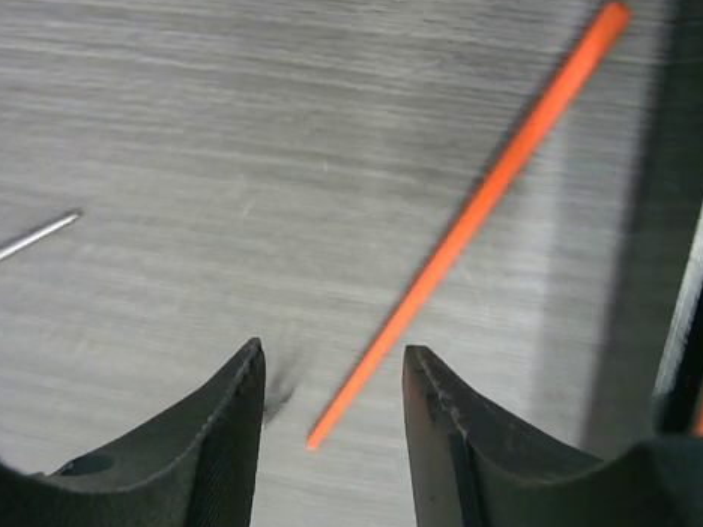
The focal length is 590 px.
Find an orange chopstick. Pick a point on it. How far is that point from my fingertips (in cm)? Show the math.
Where the fingertips would meet: pixel (339, 355), depth ≈ 14.9 cm
Orange chopstick: pixel (610, 23), depth ≈ 15.9 cm
Forward = object depth - fingertip depth = 15.9 - 14.9 = 1.0 cm
Right of the fingertips ≈ 7.3 cm
Down from the fingertips ≈ -8.9 cm
Distance = √(forward² + right² + down²) = √(1.0² + 7.3² + (-8.9)²) = 11.6 cm
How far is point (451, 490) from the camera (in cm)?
8.4
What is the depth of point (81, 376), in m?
0.253
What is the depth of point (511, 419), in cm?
9.5
